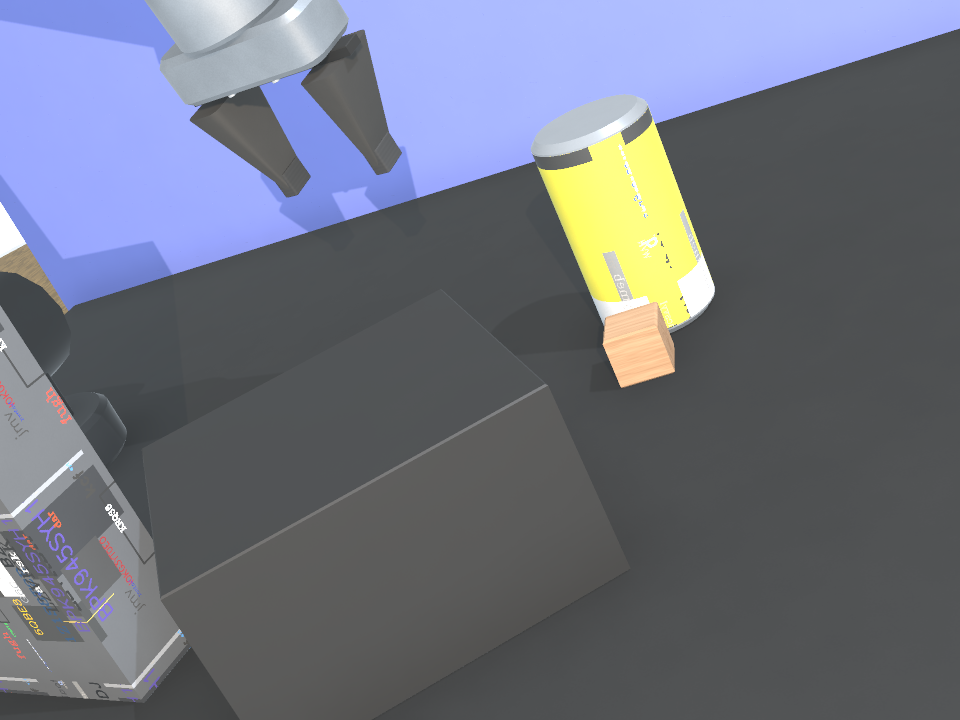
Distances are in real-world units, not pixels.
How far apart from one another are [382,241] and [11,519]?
0.549 m

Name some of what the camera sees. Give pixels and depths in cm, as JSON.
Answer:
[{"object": "box", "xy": [373, 519], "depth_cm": 45.5}]

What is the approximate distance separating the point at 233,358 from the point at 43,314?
0.149 m

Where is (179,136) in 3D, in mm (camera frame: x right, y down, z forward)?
(-281, -209, 1128)

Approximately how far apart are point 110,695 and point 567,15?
0.640 metres

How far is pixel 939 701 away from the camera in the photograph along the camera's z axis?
377 millimetres

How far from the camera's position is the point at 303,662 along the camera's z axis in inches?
18.27

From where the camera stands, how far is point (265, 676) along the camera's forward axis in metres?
0.461

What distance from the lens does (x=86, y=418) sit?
831mm

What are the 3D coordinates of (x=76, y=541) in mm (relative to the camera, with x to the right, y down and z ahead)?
(-180, 81, 539)

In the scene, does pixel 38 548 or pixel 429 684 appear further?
pixel 38 548

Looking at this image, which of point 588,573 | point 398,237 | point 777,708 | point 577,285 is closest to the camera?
point 777,708

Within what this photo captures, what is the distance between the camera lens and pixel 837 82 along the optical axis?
0.904 m

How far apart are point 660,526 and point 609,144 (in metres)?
0.207

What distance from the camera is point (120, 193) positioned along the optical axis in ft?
3.874

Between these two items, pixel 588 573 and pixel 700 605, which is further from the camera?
pixel 588 573

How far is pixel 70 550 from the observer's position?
0.536 meters

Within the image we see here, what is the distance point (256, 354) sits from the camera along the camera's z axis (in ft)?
2.984
